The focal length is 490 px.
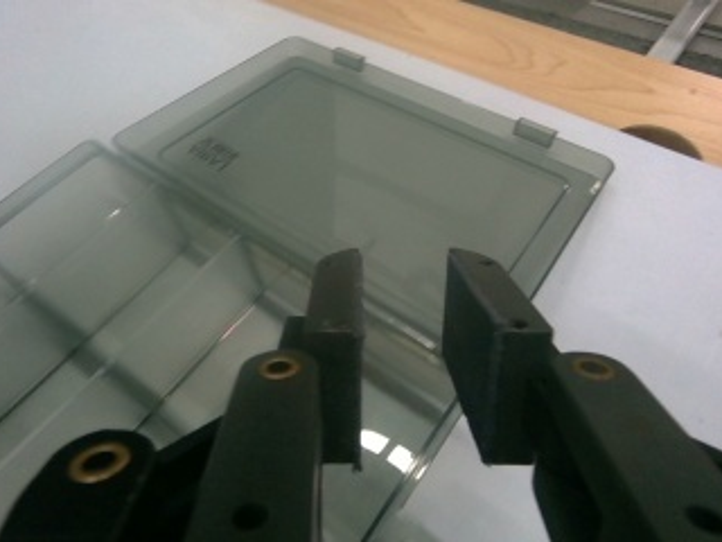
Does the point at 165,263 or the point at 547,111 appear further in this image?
the point at 547,111

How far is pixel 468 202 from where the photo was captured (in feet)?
0.770

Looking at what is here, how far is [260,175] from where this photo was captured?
25.0 cm

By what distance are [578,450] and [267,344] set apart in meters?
0.157

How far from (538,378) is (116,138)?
0.276 meters

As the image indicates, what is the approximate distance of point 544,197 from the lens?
233 mm

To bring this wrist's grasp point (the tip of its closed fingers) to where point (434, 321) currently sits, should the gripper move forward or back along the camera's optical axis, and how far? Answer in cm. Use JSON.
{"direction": "forward", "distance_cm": 9.0}

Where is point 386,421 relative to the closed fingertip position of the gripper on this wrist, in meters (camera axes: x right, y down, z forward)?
(0.001, 0.049, 0.070)

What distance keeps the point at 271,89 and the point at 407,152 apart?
0.306ft

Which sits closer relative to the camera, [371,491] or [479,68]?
[371,491]

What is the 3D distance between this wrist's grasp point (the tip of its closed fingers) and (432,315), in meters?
0.095

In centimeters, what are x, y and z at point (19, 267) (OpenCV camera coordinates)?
(-15.1, -0.1, 21.3)

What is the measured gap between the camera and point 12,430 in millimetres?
190

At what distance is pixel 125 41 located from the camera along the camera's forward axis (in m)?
0.331

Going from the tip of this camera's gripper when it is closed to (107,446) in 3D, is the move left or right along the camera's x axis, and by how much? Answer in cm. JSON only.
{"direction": "left", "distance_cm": 3.9}

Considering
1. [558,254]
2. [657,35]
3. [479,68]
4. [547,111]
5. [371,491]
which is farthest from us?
[657,35]

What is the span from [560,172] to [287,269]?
140 mm

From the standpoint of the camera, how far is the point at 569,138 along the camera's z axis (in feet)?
0.833

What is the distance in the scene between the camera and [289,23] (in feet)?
1.082

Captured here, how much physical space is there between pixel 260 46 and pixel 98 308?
203 millimetres

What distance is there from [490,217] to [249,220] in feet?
0.376

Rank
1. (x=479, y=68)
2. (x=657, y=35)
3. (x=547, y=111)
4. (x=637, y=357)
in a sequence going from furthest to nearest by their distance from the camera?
(x=657, y=35)
(x=479, y=68)
(x=547, y=111)
(x=637, y=357)

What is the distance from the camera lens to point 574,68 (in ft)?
1.027

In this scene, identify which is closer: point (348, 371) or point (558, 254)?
point (348, 371)

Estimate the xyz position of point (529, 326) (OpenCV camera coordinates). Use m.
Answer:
(0.026, 0.009, 0.076)

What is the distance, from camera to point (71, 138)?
28.2cm

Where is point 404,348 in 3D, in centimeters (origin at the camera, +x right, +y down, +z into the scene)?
(1.7, 3.1, 19.6)
